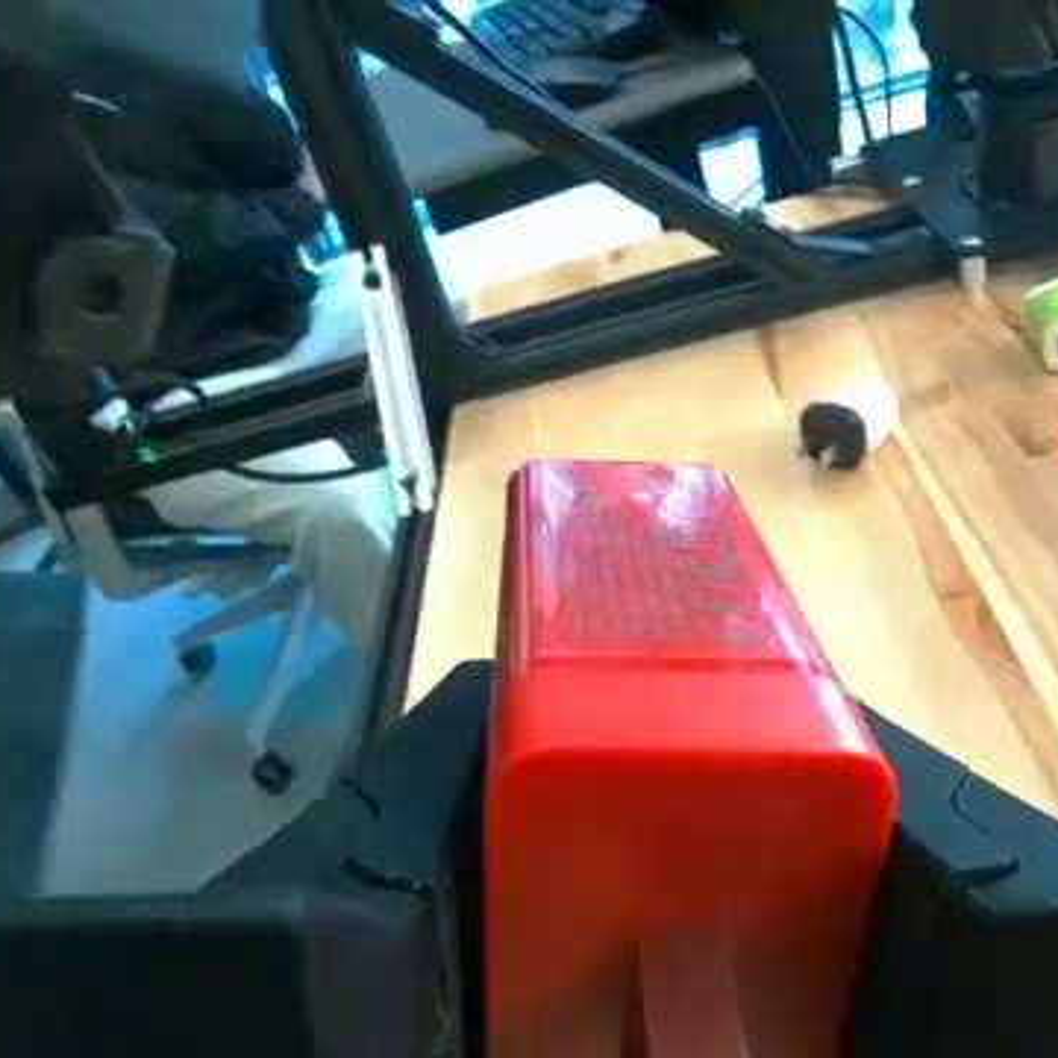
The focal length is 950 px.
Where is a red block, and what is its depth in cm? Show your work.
Position in the image: (692, 797)
Opposite edges: (492, 759), (883, 759)
Size in pixels = 883 − 492 = 391 px
Physical size ≈ 2.6 cm
Distance from the camera = focal length × physical size / size in pixels = 950 × 2.6 / 391 = 6.3 cm
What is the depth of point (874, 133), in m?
0.684
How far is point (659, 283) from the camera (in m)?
0.603
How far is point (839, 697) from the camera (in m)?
0.069
